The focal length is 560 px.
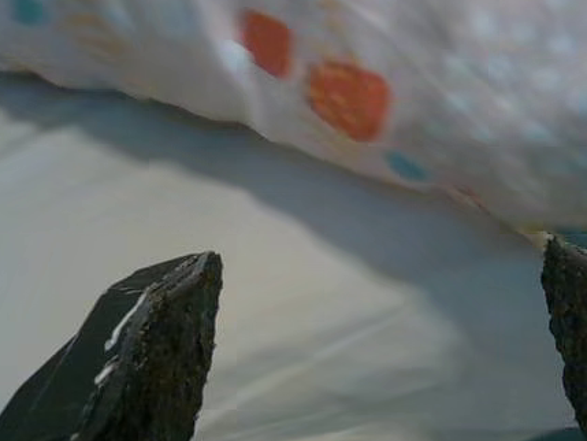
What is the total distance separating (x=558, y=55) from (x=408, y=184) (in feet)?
0.319

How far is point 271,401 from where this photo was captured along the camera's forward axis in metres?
0.266

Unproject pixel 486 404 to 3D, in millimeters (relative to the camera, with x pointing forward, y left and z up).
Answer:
(284, -100, -96)

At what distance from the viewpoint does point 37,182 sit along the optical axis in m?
0.350

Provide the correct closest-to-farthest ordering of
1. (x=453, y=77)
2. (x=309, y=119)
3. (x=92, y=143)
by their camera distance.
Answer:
(x=453, y=77) → (x=309, y=119) → (x=92, y=143)

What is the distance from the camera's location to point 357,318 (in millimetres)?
251

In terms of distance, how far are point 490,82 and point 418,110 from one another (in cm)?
3.0

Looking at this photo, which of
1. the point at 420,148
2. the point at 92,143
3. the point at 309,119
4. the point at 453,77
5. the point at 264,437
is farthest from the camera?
the point at 92,143

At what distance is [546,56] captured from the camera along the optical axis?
0.146 meters

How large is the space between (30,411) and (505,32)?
5.77 inches

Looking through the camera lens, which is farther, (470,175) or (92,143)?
(92,143)

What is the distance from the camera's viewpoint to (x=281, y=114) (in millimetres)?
246

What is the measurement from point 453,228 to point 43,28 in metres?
0.244

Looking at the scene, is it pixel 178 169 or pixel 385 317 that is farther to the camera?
pixel 178 169

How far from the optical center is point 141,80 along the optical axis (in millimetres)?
303

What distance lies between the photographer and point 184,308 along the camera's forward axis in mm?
90

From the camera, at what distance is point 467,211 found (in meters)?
0.242

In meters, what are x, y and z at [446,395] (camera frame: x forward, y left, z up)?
(0.273, -0.076, -0.087)

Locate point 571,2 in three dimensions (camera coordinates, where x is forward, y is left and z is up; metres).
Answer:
(0.139, -0.072, 0.057)

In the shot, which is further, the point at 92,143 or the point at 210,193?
the point at 92,143

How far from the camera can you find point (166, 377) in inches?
3.19

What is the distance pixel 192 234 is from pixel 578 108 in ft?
0.647

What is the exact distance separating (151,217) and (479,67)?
0.653ft
